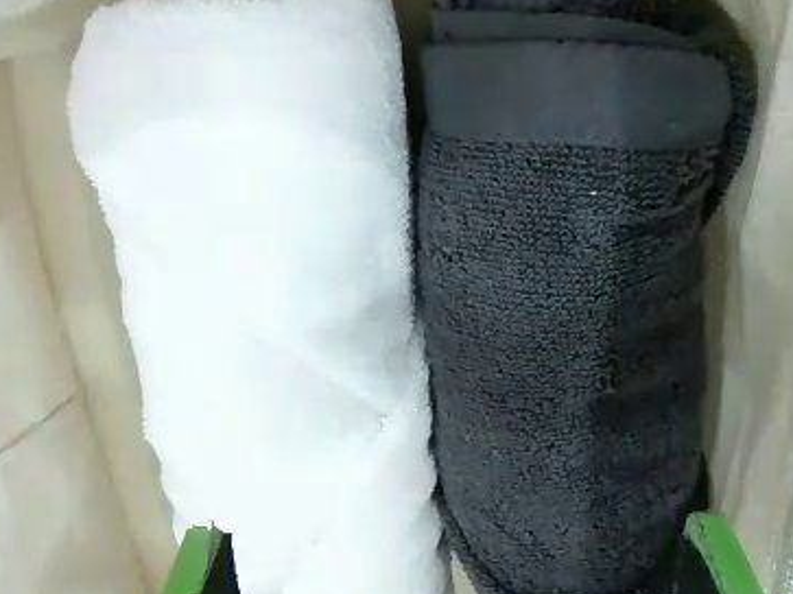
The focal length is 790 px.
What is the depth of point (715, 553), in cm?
12.3
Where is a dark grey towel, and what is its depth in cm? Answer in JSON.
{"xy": [566, 437], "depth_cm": 17.1}
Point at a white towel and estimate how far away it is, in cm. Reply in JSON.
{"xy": [237, 90], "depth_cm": 15.2}
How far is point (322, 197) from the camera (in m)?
0.162
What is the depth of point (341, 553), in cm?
19.7
